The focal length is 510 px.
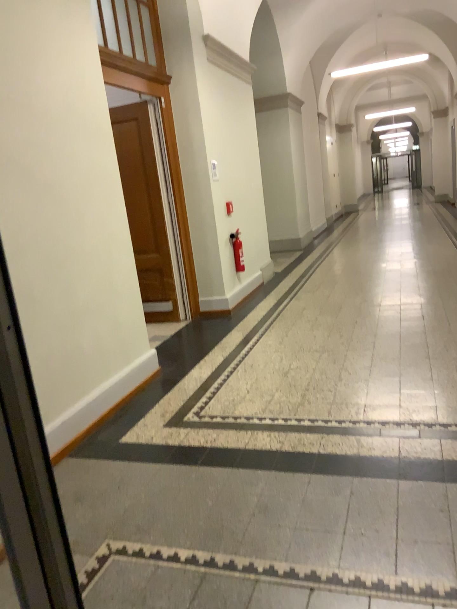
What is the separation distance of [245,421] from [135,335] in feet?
3.96

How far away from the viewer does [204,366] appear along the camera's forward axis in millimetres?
4262

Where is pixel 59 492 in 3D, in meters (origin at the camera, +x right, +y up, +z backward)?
(-0.86, -1.00, -2.59)

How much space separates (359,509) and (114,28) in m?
4.30

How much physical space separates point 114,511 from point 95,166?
2240 millimetres

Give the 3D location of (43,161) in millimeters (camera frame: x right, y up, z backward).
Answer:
(-1078, 795, -2961)

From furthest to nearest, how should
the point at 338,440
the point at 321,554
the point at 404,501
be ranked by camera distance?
1. the point at 338,440
2. the point at 404,501
3. the point at 321,554

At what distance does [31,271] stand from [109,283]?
0.81m

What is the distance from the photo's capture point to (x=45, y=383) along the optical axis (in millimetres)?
2871

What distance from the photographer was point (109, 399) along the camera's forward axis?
346cm

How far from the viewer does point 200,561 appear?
78.1 inches

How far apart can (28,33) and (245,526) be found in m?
2.88

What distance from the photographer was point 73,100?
10.8 feet

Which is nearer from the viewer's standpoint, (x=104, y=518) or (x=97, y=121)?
(x=104, y=518)

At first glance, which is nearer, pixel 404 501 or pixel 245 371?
pixel 404 501

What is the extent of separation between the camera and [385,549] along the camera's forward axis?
192 centimetres

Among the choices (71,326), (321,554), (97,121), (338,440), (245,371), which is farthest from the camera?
(245,371)

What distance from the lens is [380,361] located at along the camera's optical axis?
3.87 meters

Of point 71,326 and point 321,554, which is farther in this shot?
point 71,326

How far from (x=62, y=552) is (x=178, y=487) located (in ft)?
3.37

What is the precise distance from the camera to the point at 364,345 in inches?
169

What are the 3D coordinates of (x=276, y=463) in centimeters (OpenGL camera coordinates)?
(25, -86, -264)

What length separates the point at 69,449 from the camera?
301cm
